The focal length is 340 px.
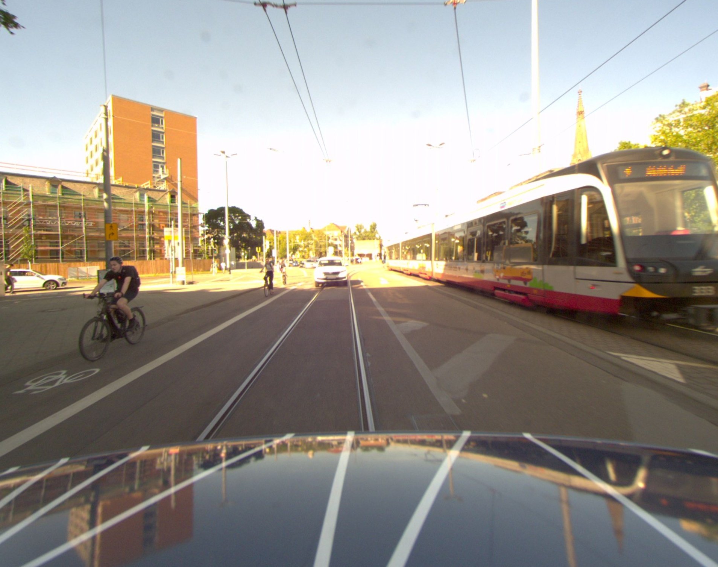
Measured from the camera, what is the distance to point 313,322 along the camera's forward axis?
29.9ft

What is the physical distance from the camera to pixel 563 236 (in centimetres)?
699

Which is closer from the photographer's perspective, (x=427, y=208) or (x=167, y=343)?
(x=167, y=343)

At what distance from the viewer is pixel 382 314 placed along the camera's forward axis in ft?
32.1

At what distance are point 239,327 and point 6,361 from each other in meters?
4.24

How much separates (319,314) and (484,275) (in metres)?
5.52

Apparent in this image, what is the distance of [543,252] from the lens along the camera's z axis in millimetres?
7846

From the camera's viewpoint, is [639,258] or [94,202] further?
[94,202]

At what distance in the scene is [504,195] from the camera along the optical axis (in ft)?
34.1

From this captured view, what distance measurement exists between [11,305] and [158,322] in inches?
398

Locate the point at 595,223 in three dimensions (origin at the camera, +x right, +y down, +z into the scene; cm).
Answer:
(430, -109, 627)

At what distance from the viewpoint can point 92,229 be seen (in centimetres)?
4735

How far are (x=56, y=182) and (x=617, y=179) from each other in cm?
6080

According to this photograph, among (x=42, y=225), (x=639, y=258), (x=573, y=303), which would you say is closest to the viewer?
(x=639, y=258)

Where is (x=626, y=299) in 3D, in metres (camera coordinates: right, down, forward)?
(4.39, 0.26, 5.78)

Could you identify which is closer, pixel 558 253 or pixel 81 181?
pixel 558 253

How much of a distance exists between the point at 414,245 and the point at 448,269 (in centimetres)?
858

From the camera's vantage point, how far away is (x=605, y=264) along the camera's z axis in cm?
618

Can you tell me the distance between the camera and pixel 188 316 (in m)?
10.8

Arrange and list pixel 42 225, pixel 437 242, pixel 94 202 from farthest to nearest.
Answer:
pixel 94 202 → pixel 42 225 → pixel 437 242

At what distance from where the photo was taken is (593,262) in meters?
6.30

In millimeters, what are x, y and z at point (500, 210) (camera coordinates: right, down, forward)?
(4121, -2130, 9962)

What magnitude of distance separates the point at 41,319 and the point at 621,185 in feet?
49.4
